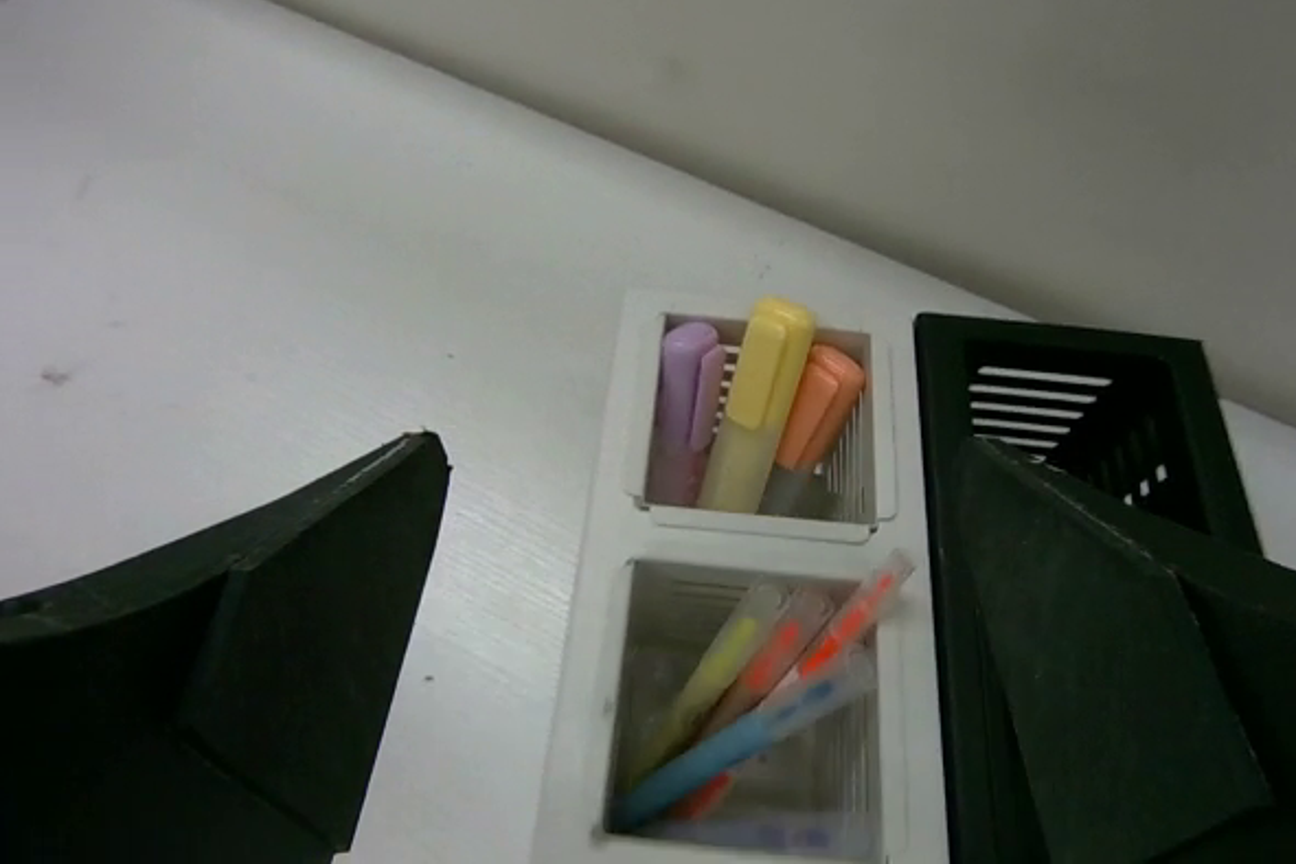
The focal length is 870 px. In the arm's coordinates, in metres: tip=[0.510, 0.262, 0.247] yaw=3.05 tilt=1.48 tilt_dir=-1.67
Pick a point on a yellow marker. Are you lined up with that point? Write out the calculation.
Yellow marker: pixel (762, 387)
Where the gripper would land if it went straight down: (670, 690)
Offset right in the image ≈ 0.028 m
Offset up in the image ≈ 0.088 m
Image right, in the arm's axes = (cos(yaw), sin(yaw)) = (cos(3.05), sin(3.05)) = (-0.996, 0.091)
Image up, in the arm's axes = (-sin(yaw), cos(yaw)) = (-0.091, -0.996)
Move = offset right · image right + offset up · image up = 0.028 · (-0.996, 0.091) + 0.088 · (-0.091, -0.996) = (-0.036, -0.085) m
Target = tip + move = (0.510, 0.262) + (-0.036, -0.085) = (0.474, 0.177) m
Distance to move = √((-0.036)² + (-0.085)²) = 0.092 m
Lined up (within 0.02 m)? 0.092 ≥ 0.02, so no
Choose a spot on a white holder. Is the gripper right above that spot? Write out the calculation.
White holder: pixel (588, 669)
Where the gripper would land if it went straight down: (670, 690)
Offset right in the image ≈ -0.025 m
Offset up in the image ≈ -0.006 m (measured in the arm's xy plane; from this camera angle, the point appears above the landing spot)
Image right, in the arm's axes = (cos(yaw), sin(yaw)) = (cos(3.05), sin(3.05)) = (-0.996, 0.091)
Image up, in the arm's axes = (-sin(yaw), cos(yaw)) = (-0.091, -0.996)
Move = offset right · image right + offset up · image up = -0.025 · (-0.996, 0.091) + (-0.006) · (-0.091, -0.996) = (0.025, 0.004) m
Target = tip + move = (0.510, 0.262) + (0.025, 0.004) = (0.535, 0.266) m
Distance to move = √(0.025² + 0.004²) = 0.025 m
Lined up (within 0.02 m)? 0.025 ≥ 0.02, so no
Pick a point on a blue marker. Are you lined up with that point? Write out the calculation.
Blue marker: pixel (702, 766)
Where the gripper would land if it went straight down: (670, 690)
Offset right in the image ≈ 0.010 m
Offset up in the image ≈ -0.022 m
Image right, in the arm's axes = (cos(yaw), sin(yaw)) = (cos(3.05), sin(3.05)) = (-0.996, 0.091)
Image up, in the arm's axes = (-sin(yaw), cos(yaw)) = (-0.091, -0.996)
Move = offset right · image right + offset up · image up = 0.010 · (-0.996, 0.091) + (-0.022) · (-0.091, -0.996) = (-0.008, 0.023) m
Target = tip + move = (0.510, 0.262) + (-0.008, 0.023) = (0.502, 0.285) m
Distance to move = √((-0.008)² + 0.023²) = 0.024 m
Lined up (within 0.02 m)? 0.024 ≥ 0.02, so no
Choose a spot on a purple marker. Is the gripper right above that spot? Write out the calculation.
Purple marker: pixel (685, 411)
Where the gripper would land if it went straight down: (670, 690)
Offset right in the image ≈ 0.002 m
Offset up in the image ≈ 0.085 m
Image right, in the arm's axes = (cos(yaw), sin(yaw)) = (cos(3.05), sin(3.05)) = (-0.996, 0.091)
Image up, in the arm's axes = (-sin(yaw), cos(yaw)) = (-0.091, -0.996)
Move = offset right · image right + offset up · image up = 0.002 · (-0.996, 0.091) + 0.085 · (-0.091, -0.996) = (-0.010, -0.084) m
Target = tip + move = (0.510, 0.262) + (-0.010, -0.084) = (0.500, 0.178) m
Distance to move = √((-0.010)² + (-0.084)²) = 0.085 m
Lined up (within 0.02 m)? 0.085 ≥ 0.02, so no
